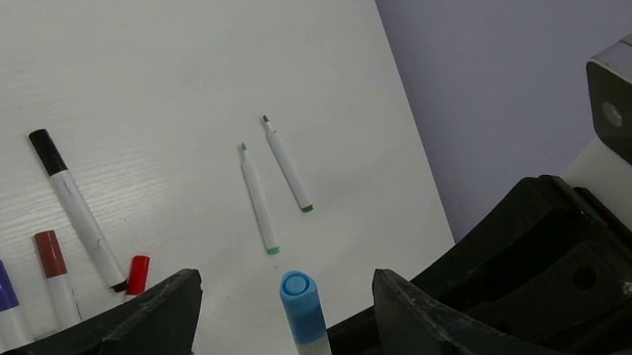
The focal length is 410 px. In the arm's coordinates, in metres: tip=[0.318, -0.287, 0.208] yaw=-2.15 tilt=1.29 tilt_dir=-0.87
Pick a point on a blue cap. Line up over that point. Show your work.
Blue cap: at (1, 293)
Spot straight below the gripper: (285, 275)
Gap right in the picture ≈ -0.059 m
Gap up in the picture ≈ 0.007 m, after correcting for the viewing angle (in raw pixels, the point is below the landing spot)
Picture right, in the arm's axes = (cos(yaw), sin(yaw)) = (cos(-2.15), sin(-2.15)) = (-0.547, -0.837)
Picture up, in the arm's axes = (-sin(yaw), cos(yaw)) = (0.837, -0.547)
Move = gap right × picture right + gap up × picture up = -0.059 × (-0.547, -0.837) + 0.007 × (0.837, -0.547) = (0.038, 0.046) m
New position = tip + move = (0.318, -0.287) + (0.038, 0.046) = (0.356, -0.241) m
Distance to move = √(0.038² + 0.046²) = 0.060 m
Already lined up (within 0.02 m)? 0.060 ≥ 0.02, so no
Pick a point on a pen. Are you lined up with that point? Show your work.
Pen: at (73, 201)
Spot straight below the gripper: (285, 275)
Gap right in the picture ≈ -0.028 m
Gap up in the picture ≈ 0.072 m
Picture right, in the arm's axes = (cos(yaw), sin(yaw)) = (cos(-2.15), sin(-2.15)) = (-0.547, -0.837)
Picture up, in the arm's axes = (-sin(yaw), cos(yaw)) = (0.837, -0.547)
Move = gap right × picture right + gap up × picture up = -0.028 × (-0.547, -0.837) + 0.072 × (0.837, -0.547) = (0.076, -0.016) m
New position = tip + move = (0.318, -0.287) + (0.076, -0.016) = (0.394, -0.303) m
Distance to move = √(0.076² + (-0.016)²) = 0.078 m
Lined up (within 0.02 m)? 0.078 ≥ 0.02, so no
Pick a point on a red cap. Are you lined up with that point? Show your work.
Red cap: at (47, 245)
Spot straight below the gripper: (285, 275)
Gap right in the picture ≈ -0.040 m
Gap up in the picture ≈ 0.039 m
Picture right, in the arm's axes = (cos(yaw), sin(yaw)) = (cos(-2.15), sin(-2.15)) = (-0.547, -0.837)
Picture up, in the arm's axes = (-sin(yaw), cos(yaw)) = (0.837, -0.547)
Move = gap right × picture right + gap up × picture up = -0.040 × (-0.547, -0.837) + 0.039 × (0.837, -0.547) = (0.055, 0.012) m
New position = tip + move = (0.318, -0.287) + (0.055, 0.012) = (0.373, -0.275) m
Distance to move = √(0.055² + 0.012²) = 0.056 m
Lined up (within 0.02 m)? 0.056 ≥ 0.02, so no
